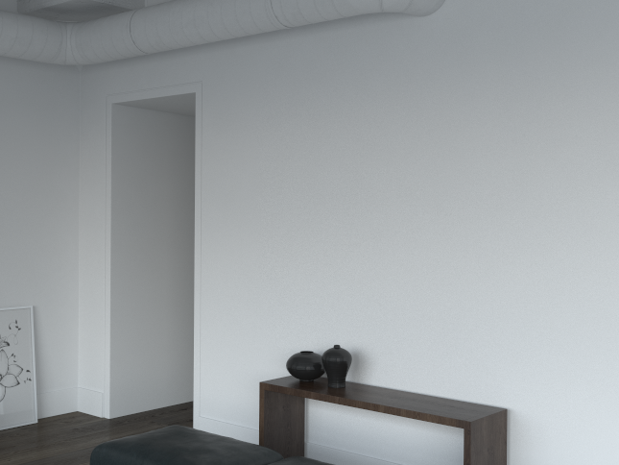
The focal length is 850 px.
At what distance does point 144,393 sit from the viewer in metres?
6.81

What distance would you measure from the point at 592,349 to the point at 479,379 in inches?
25.0

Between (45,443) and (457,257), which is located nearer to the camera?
(457,257)

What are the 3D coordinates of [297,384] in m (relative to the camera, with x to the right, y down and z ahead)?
(-0.07, 0.87, 4.91)

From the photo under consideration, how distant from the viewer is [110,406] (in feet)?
21.5

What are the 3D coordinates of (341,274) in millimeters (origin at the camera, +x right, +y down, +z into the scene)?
(187, 249, 5108)

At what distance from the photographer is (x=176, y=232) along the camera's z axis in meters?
7.04

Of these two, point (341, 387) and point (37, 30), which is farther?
point (37, 30)

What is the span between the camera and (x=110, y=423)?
6.41 metres

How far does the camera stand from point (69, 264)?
22.0ft

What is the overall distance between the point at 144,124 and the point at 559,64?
3.57 m

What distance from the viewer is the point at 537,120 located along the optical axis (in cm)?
433

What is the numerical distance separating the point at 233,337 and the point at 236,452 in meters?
1.68

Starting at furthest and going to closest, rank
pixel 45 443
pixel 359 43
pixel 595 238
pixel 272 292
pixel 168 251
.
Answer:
pixel 168 251
pixel 45 443
pixel 272 292
pixel 359 43
pixel 595 238

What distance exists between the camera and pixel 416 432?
479 centimetres

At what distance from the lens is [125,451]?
410 cm

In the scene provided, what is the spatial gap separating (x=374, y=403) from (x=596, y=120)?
1784 mm

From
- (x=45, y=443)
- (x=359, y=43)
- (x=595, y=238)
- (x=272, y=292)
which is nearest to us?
(x=595, y=238)

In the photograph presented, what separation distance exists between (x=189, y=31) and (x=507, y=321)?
263 cm

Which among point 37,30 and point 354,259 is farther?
point 37,30

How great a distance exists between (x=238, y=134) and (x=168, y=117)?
4.96ft

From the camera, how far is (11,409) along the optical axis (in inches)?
245

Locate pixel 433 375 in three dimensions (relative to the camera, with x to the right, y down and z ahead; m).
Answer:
(0.67, 0.78, 4.72)
